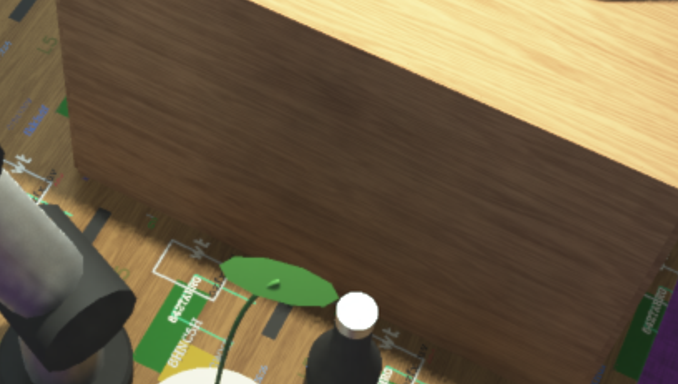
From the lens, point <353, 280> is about 1.32m away.
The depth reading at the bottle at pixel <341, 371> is 1.14m.
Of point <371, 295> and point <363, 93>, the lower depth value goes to point <363, 93>.
